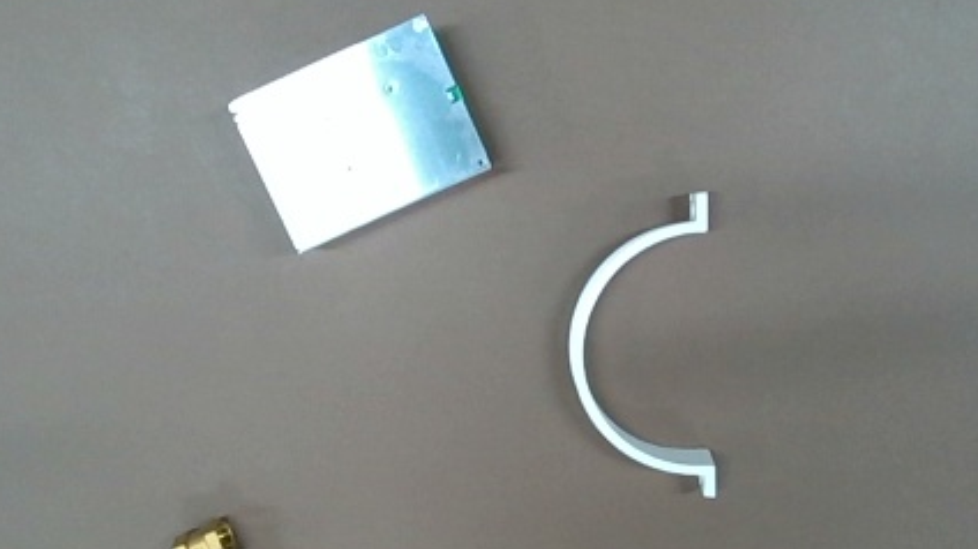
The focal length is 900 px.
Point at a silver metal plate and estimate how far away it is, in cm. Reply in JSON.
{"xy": [363, 130], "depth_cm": 53.6}
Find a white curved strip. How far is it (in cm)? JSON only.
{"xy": [681, 462], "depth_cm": 58.8}
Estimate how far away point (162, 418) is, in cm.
60.2
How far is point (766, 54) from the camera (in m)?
0.567
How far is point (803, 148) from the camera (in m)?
0.577
